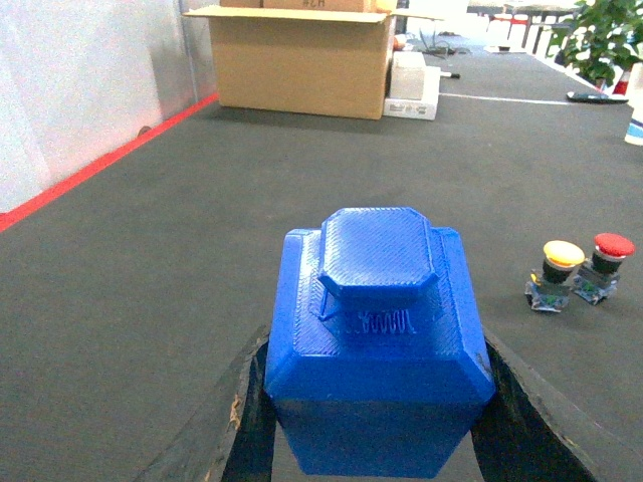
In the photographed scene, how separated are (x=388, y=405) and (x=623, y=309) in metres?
0.514

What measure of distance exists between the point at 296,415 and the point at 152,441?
31.1 centimetres

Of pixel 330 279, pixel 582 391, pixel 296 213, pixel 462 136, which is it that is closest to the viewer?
pixel 330 279

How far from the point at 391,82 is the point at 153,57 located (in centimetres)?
59.6

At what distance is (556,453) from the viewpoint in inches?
2.51

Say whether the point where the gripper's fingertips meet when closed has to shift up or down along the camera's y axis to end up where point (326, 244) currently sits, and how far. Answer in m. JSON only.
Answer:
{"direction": "up", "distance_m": 0.024}

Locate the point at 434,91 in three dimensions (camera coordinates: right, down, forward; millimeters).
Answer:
(305, -465, 1190)

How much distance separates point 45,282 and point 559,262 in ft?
1.963

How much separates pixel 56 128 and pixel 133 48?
0.954 ft

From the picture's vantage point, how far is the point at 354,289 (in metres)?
0.070

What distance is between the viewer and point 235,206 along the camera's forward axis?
67.2cm

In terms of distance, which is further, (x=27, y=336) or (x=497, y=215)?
(x=497, y=215)

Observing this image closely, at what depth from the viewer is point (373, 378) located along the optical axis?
7.4 cm

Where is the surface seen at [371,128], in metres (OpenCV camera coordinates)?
(0.103, -0.309, 1.027)

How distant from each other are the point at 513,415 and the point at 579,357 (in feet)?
1.353

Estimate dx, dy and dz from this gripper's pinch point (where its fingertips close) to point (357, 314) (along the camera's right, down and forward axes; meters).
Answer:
(-0.004, -0.010, -0.023)

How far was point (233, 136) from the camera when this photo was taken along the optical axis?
96.0 cm

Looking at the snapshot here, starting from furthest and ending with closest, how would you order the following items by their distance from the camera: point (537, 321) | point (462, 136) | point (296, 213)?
point (462, 136), point (296, 213), point (537, 321)

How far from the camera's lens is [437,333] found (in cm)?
7.5

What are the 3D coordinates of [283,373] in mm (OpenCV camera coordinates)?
(-9, 23, 76)

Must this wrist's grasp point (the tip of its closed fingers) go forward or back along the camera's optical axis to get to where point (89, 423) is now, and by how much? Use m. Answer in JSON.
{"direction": "forward", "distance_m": 0.244}

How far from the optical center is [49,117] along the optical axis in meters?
0.725

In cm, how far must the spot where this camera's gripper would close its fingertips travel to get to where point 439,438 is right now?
2.7

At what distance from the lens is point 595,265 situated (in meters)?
0.461

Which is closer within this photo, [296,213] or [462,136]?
[296,213]

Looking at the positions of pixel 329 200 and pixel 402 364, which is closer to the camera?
pixel 402 364

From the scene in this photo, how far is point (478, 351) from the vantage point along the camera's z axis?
7.6 centimetres
